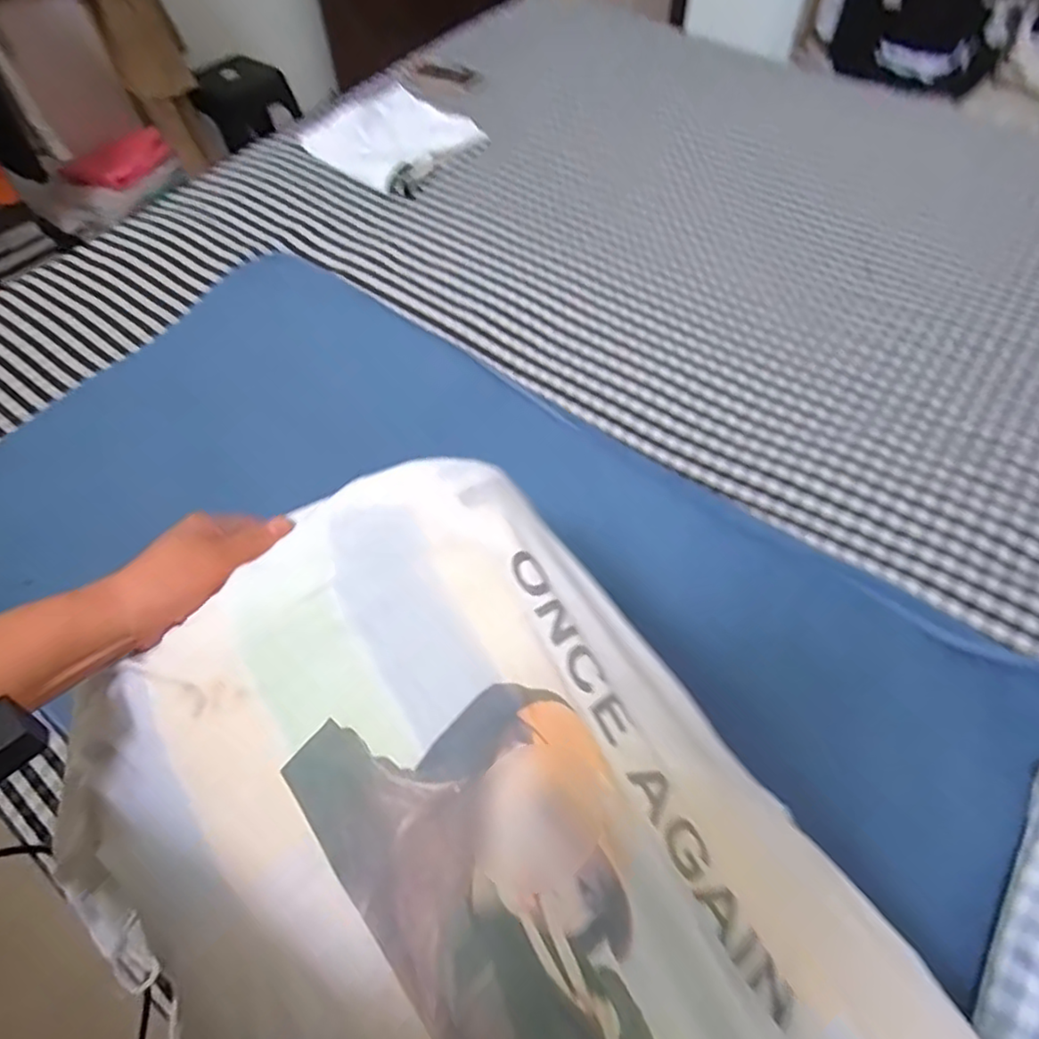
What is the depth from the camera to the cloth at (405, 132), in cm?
127.2
